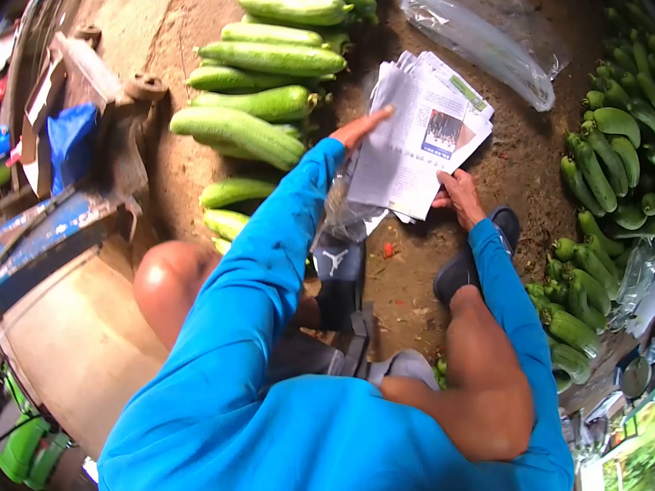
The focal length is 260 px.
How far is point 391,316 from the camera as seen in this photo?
678 millimetres

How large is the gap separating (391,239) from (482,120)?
335 mm

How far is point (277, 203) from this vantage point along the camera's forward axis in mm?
320

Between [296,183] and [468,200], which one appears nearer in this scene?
[296,183]

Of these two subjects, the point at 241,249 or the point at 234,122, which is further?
the point at 234,122

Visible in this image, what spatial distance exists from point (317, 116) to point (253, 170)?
235mm

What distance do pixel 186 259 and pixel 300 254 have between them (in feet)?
0.466

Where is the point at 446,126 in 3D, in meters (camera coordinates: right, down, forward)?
(0.238, -0.242, 0.453)

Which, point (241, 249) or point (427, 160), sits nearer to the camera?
point (241, 249)

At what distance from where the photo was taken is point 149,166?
0.655 metres

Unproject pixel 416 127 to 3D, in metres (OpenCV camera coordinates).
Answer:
(0.175, -0.236, 0.469)

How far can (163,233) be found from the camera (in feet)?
2.440

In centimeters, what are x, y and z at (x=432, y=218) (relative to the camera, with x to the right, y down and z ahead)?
(23.2, -6.0, 55.1)

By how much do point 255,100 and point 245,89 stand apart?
0.055m

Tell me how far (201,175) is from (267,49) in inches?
14.77

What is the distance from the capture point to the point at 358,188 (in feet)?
1.584

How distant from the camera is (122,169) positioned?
19.50 inches

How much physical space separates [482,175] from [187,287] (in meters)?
0.571

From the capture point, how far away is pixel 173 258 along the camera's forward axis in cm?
26.7

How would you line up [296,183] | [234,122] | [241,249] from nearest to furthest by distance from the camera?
1. [241,249]
2. [296,183]
3. [234,122]

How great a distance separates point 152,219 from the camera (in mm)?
725

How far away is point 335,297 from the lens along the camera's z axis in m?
0.572

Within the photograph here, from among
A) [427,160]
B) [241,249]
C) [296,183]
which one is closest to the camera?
[241,249]
